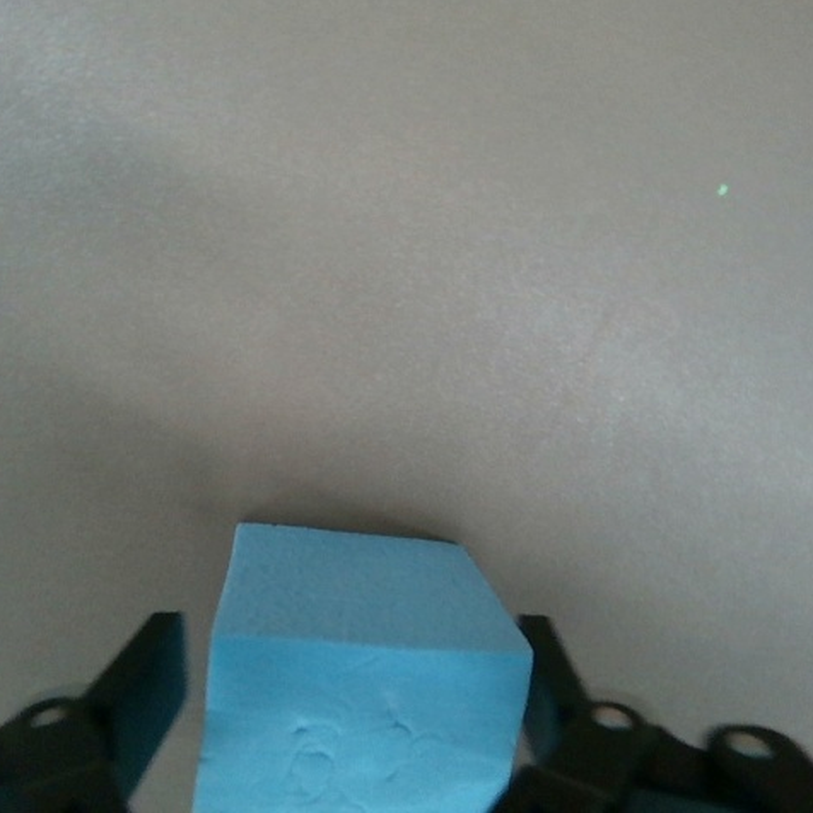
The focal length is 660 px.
Are my fingertips within 10 centimeters of the light blue block at x=361, y=677?
Answer:
Yes
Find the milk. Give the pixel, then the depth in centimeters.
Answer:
No milk in view, so I can't say.
